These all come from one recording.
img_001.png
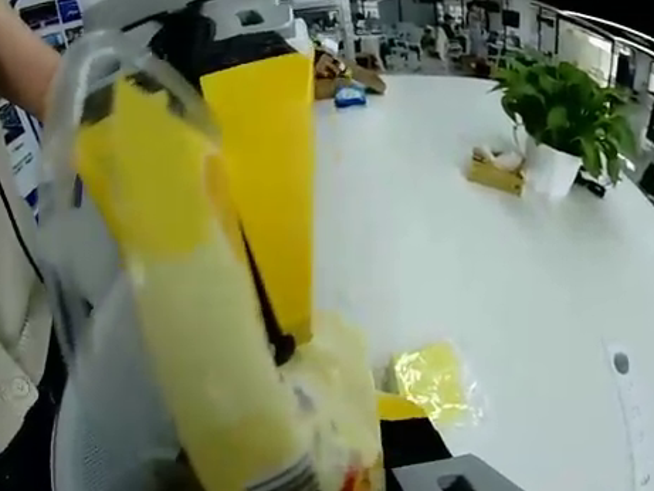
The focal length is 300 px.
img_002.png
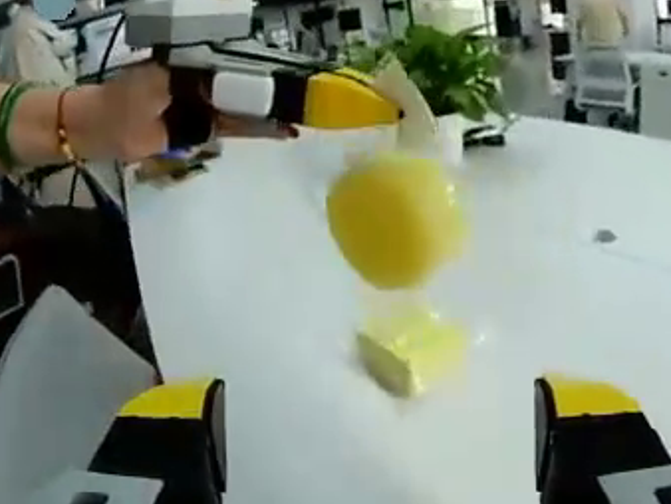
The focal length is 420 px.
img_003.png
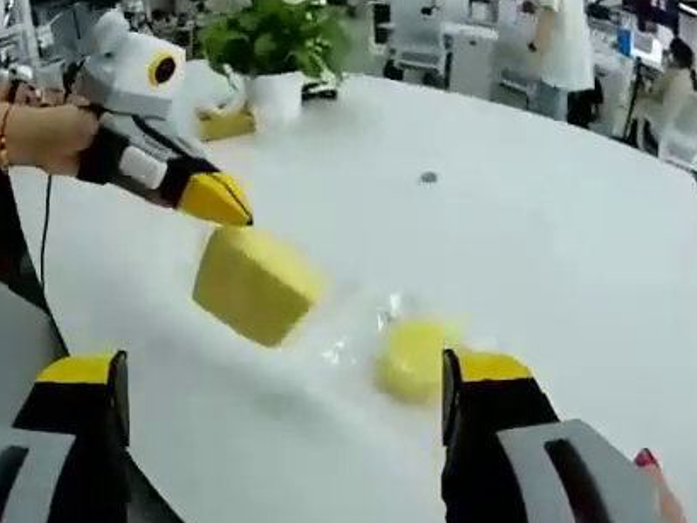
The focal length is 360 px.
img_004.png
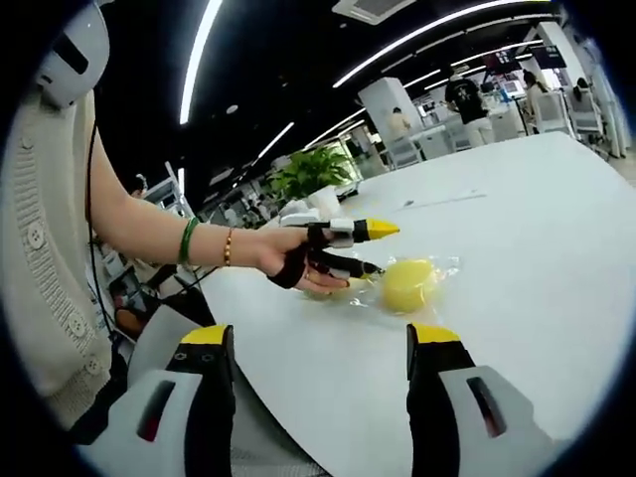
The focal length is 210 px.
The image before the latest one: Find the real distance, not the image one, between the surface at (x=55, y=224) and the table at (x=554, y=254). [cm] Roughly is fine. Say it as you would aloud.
Eighty-four centimetres.
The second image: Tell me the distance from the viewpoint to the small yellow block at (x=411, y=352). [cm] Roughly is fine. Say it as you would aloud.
Thirty-eight centimetres.
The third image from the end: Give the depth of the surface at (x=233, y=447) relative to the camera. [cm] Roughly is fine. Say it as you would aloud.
Thirty-six centimetres.
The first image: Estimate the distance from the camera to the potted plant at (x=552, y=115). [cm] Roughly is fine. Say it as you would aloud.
Forty centimetres.
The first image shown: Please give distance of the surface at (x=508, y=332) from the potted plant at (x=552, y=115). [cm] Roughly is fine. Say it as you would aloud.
Forty centimetres.
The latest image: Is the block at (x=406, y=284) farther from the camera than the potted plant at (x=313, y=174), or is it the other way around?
The potted plant.
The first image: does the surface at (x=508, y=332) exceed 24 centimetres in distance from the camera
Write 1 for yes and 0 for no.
1
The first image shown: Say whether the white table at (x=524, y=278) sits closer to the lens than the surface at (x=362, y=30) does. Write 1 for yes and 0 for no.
1
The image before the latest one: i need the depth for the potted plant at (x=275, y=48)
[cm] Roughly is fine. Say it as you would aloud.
Sixty-nine centimetres.
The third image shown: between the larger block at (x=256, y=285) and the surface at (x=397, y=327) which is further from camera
The surface at (x=397, y=327).
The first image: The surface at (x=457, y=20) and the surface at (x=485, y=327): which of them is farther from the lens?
The surface at (x=457, y=20).
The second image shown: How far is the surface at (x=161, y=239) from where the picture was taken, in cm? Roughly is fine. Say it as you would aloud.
Eighty-six centimetres.
